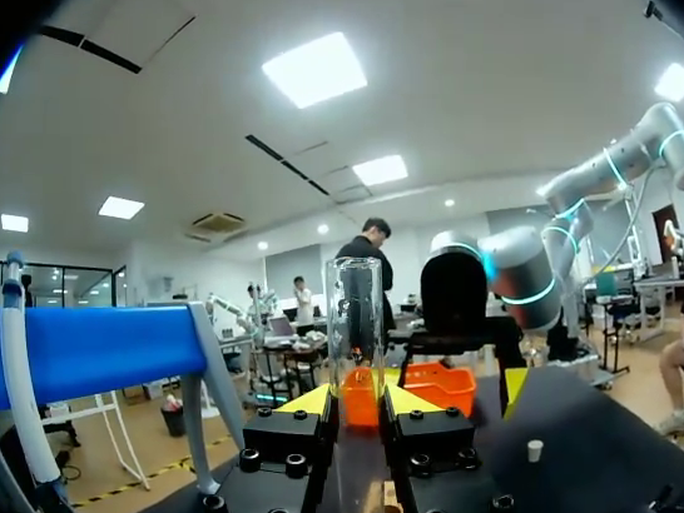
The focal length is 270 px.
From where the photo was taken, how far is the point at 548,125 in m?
2.08

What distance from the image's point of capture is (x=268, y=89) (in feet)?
5.58

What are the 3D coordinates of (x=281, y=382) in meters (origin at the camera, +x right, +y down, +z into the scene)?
(-0.631, 1.255, 2.427)

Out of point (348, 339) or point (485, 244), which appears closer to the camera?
point (348, 339)

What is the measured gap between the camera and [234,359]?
4236 mm

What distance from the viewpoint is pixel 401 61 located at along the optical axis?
155.6cm

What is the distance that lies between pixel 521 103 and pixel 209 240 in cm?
513.4

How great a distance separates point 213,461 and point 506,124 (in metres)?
4.07

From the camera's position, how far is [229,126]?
2.02 meters

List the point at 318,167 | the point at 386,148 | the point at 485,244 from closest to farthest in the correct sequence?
1. the point at 485,244
2. the point at 386,148
3. the point at 318,167

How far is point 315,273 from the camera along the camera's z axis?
588.5cm

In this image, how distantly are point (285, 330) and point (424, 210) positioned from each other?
11.272ft

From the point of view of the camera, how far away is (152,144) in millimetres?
1859

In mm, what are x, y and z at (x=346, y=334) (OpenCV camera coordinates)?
(1, 25, 84)

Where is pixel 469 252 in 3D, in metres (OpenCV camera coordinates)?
(0.124, -0.007, 0.240)

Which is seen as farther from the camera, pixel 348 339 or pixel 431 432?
pixel 348 339

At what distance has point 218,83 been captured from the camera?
1.49 metres

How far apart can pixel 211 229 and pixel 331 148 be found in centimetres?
270.1

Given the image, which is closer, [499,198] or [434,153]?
[434,153]

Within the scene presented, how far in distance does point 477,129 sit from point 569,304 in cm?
201.0

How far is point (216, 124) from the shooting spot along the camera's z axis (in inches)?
75.92

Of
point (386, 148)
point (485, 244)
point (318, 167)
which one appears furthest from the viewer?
point (318, 167)

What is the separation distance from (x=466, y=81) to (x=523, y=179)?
7.848ft
